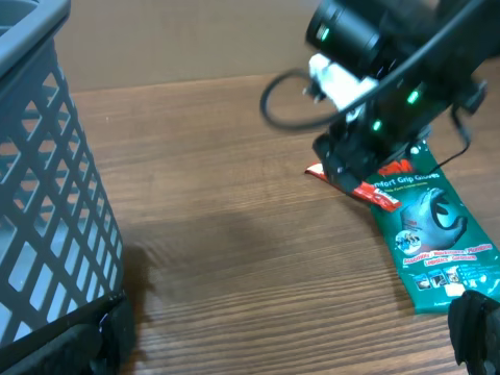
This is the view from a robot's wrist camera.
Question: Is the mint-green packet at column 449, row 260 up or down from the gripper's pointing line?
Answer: Down.

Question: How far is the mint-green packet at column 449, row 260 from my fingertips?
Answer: About 0.344 metres.

